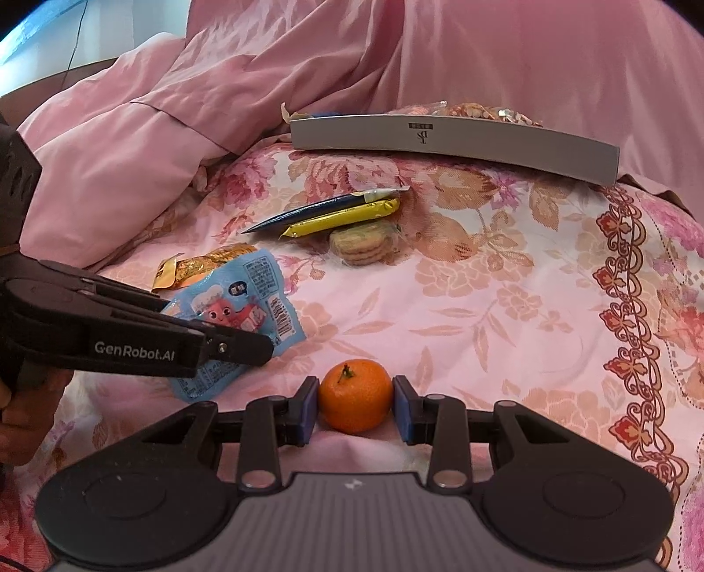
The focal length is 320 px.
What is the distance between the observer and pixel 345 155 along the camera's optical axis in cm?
32.0

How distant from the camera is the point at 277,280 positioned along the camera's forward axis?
0.584 ft

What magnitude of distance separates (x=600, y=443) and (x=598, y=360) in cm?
6.1

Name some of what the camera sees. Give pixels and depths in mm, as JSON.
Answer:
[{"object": "small mandarin", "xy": [355, 401], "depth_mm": 119}]

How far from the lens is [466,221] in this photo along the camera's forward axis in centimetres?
26.7

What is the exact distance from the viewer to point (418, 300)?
216 mm

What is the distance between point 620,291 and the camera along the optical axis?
198 mm

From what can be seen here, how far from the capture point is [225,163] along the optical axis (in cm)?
40.2

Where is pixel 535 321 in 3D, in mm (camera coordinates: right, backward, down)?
(117, -189, 11)

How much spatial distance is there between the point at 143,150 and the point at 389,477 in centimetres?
40.0

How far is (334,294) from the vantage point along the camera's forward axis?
23.0 cm

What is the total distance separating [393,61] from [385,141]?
30.1 centimetres

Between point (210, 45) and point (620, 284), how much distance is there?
0.865m

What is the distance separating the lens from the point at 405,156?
0.291 m

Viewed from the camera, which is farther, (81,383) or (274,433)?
(81,383)

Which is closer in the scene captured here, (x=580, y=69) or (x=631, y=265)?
(x=631, y=265)

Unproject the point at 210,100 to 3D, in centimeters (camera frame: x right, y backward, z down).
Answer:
(-18.7, -33.2, -26.6)

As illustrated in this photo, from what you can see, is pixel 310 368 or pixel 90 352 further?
pixel 310 368
